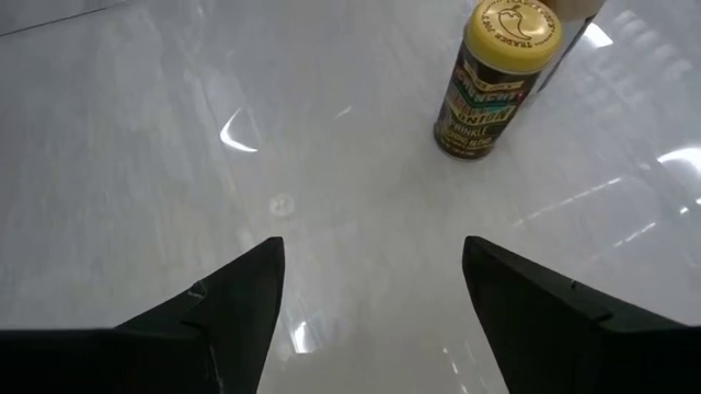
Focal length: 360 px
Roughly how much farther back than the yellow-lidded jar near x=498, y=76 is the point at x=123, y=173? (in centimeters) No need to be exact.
9
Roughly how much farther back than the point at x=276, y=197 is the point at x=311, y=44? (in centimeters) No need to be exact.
6
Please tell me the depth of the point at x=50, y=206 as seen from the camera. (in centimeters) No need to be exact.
27
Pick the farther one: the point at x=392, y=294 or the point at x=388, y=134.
point at x=388, y=134
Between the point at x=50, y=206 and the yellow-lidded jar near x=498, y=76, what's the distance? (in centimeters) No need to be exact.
33
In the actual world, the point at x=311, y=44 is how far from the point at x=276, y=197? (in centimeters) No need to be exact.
16
